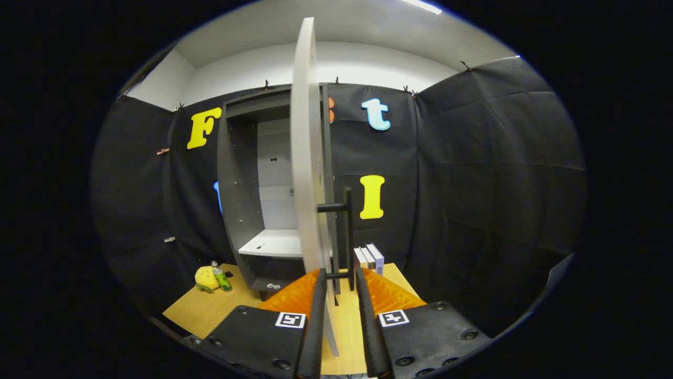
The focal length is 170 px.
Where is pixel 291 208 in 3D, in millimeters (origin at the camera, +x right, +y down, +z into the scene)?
(-231, 62, 775)

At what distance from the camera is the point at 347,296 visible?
2.041ft

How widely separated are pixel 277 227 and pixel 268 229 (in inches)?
1.85

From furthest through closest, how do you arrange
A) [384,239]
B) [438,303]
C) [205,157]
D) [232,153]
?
[384,239]
[205,157]
[232,153]
[438,303]

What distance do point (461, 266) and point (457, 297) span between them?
256 mm

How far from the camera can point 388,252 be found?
3.603ft

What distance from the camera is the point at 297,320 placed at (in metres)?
0.06

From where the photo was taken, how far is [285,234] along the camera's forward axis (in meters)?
0.69

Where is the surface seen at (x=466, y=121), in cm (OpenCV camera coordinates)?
(70.4, -47.9, 68.4)

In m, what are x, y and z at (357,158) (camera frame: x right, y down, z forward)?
(0.096, -0.251, 0.978)

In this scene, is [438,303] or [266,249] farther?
[266,249]

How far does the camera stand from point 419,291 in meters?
1.02

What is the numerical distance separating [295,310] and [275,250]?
0.51 m

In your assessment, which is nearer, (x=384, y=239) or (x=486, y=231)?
(x=486, y=231)

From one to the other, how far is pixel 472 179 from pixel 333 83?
105.6 cm

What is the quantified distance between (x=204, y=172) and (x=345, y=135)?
0.88m

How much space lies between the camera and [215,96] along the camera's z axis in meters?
0.73

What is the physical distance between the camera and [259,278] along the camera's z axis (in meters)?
0.59

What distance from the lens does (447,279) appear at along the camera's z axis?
0.83 m

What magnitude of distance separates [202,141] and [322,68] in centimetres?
94.7

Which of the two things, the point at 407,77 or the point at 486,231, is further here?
the point at 407,77

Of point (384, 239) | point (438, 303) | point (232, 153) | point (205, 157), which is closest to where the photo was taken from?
point (438, 303)

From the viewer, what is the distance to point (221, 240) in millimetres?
835
